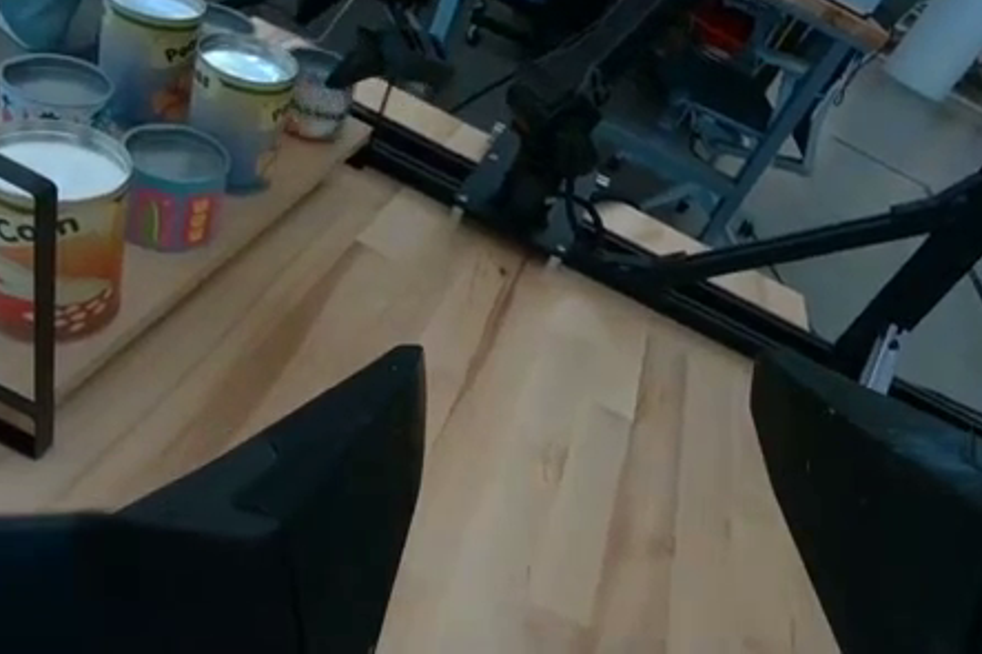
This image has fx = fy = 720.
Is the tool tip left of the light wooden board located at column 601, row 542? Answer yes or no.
Yes
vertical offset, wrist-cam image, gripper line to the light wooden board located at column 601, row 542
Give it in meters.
0.292 down
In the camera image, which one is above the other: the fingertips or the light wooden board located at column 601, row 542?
The fingertips
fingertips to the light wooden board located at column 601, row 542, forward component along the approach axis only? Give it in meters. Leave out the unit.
0.298
